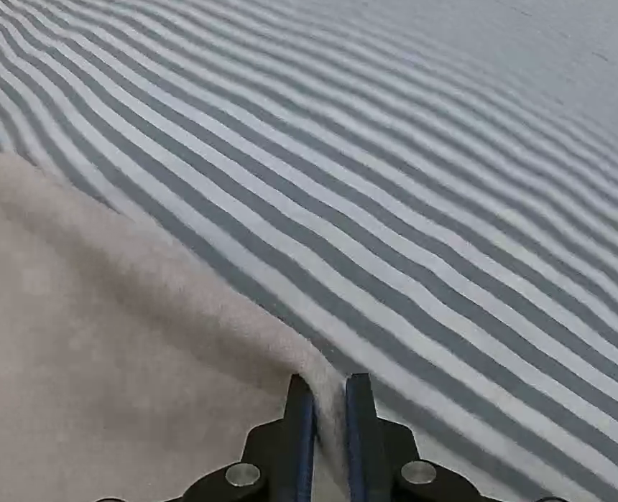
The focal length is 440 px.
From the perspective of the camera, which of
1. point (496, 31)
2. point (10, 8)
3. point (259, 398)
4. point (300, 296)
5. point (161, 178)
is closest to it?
point (259, 398)

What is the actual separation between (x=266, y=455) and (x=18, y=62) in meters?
0.458

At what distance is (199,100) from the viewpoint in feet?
0.919

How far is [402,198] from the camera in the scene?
0.229 metres

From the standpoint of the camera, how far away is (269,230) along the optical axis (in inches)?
8.67

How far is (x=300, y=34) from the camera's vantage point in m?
0.324

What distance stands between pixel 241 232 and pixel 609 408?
197mm

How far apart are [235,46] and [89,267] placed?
233 millimetres

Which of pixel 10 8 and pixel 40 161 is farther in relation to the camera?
pixel 10 8

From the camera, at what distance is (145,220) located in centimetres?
22.7

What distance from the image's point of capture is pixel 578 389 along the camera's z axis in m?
0.165

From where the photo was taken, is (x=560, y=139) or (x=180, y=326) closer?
(x=180, y=326)

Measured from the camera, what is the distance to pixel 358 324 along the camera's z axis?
0.191 meters

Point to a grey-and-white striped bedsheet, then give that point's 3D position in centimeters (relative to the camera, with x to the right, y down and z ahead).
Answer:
(478, 182), at (9.5, -3.9, 23.4)

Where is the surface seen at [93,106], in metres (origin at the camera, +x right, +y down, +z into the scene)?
(-0.160, -0.108, 0.288)

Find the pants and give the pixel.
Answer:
(11,362)

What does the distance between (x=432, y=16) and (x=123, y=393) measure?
14.61 inches

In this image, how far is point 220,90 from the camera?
0.937ft

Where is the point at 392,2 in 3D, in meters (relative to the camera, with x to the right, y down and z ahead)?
(0.074, -0.230, 0.357)
